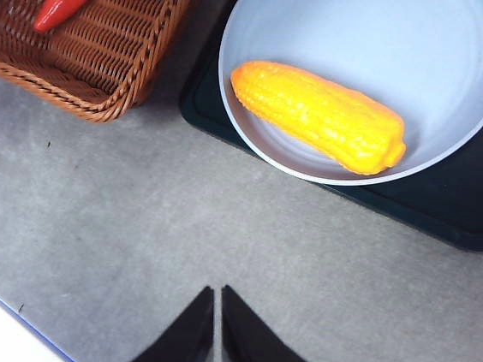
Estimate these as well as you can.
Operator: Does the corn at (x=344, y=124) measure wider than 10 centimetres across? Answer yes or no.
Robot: No
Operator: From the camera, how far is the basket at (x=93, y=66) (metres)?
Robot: 0.364 metres
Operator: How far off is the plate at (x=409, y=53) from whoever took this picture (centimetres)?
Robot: 28.5 centimetres
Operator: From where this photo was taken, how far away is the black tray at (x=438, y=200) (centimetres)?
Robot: 26.3 centimetres
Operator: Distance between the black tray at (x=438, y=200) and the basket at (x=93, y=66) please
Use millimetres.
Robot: 311 millimetres
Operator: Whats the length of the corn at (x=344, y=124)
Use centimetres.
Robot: 13.4 centimetres
